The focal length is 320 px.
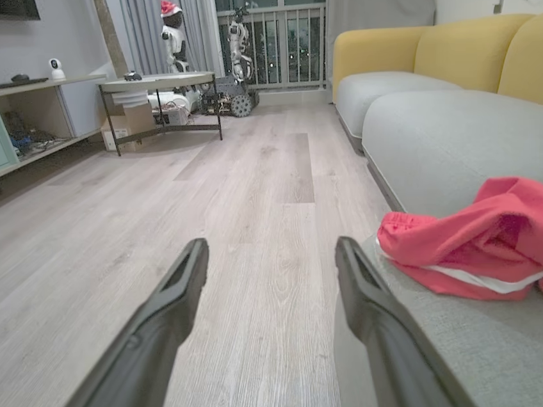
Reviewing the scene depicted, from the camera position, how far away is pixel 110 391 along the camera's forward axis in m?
0.066

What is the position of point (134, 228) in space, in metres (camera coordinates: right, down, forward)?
(-0.535, 0.100, 1.254)

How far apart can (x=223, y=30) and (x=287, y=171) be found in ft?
9.058

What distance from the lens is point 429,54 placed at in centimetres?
224.2

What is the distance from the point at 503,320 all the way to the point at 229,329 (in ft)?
1.977

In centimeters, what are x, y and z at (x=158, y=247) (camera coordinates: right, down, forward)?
(-39.3, 15.6, 111.6)

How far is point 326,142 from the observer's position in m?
2.133

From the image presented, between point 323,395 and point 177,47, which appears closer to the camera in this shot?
point 323,395

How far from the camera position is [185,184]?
1634mm

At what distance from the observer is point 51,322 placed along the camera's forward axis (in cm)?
82.7

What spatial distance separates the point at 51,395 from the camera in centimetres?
64.1

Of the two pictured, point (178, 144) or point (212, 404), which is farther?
point (178, 144)

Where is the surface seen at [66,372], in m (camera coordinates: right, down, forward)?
(-0.444, 0.367, 0.691)

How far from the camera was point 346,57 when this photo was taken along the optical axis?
8.766ft

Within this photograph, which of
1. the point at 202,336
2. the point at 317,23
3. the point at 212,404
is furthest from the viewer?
the point at 317,23

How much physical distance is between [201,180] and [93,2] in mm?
2334

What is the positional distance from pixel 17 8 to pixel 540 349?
2835 millimetres

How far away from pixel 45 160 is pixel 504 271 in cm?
271.1

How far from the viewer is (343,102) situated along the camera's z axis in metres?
2.262

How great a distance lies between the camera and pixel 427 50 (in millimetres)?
2294

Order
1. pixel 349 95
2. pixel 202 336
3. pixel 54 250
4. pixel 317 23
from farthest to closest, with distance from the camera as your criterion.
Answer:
pixel 317 23, pixel 349 95, pixel 54 250, pixel 202 336

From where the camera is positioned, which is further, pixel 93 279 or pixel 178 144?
pixel 178 144

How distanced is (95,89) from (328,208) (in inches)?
73.81
